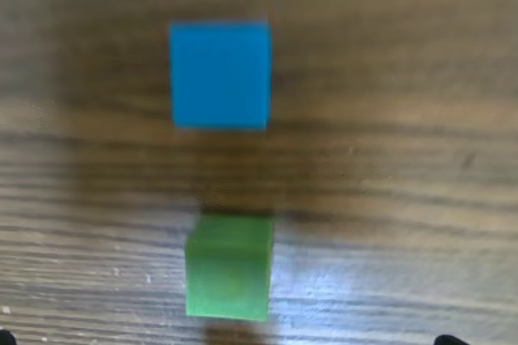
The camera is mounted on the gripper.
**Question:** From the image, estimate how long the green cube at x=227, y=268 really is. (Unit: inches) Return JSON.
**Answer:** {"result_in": 1.4}

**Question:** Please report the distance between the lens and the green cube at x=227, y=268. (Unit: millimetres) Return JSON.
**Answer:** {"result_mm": 128}

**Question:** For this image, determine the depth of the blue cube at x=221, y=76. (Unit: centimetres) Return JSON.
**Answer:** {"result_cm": 11.2}

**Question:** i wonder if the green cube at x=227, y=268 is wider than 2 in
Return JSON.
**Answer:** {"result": false}

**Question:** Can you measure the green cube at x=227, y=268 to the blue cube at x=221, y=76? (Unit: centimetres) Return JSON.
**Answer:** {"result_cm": 5.5}

